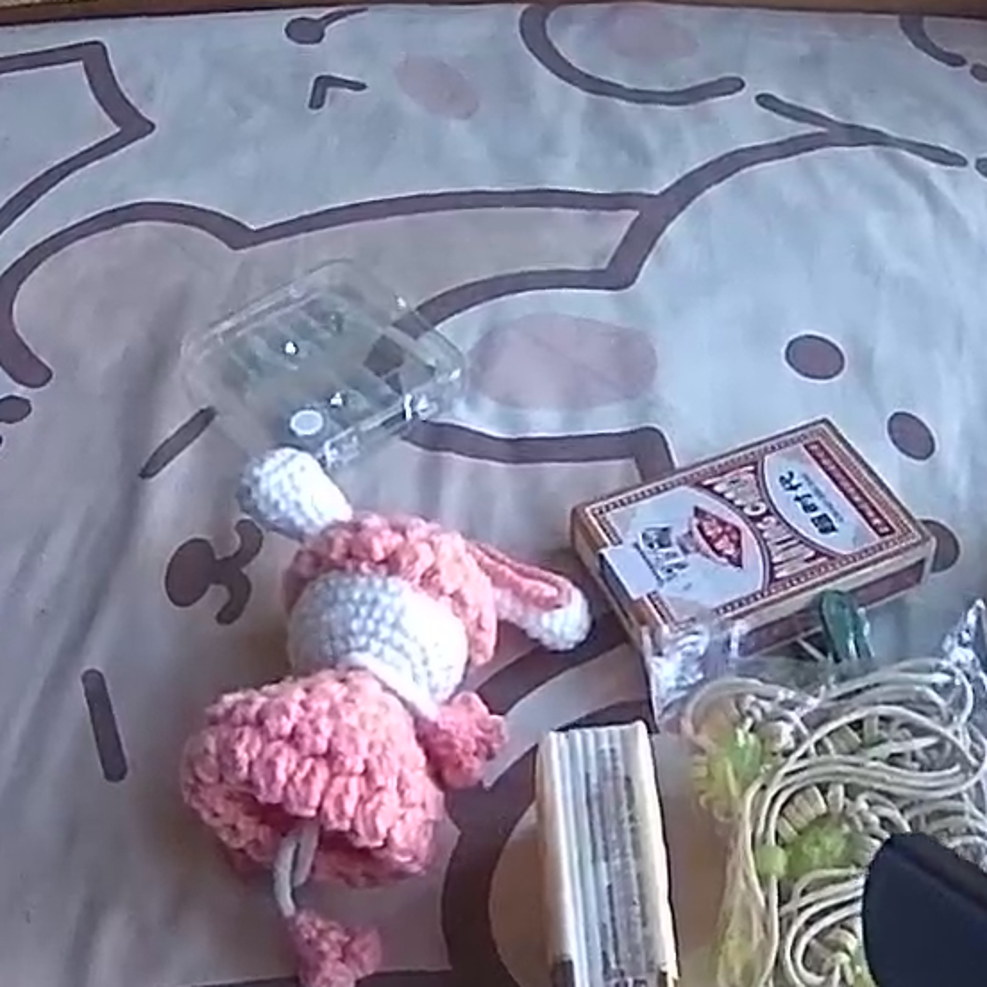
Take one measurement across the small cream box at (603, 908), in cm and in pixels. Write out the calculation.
Real size ≈ 2.6 cm
Opposite edges: (548, 914), (671, 903)
Size in pixels = √((671 - 548)² + (914 - 903)²) = 123 px
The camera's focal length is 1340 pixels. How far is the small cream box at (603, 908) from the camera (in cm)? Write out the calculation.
Depth = focal length · real size / size in pixels = 1340 · 2.6 / 123 = 28.3 cm
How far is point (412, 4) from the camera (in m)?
0.57
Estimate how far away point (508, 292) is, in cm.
45.7
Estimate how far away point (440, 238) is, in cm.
47.7
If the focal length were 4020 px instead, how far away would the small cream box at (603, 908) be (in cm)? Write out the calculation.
Depth = focal length · real size / size in pixels = 4020 · 2.6 / 123 = 85.0 cm
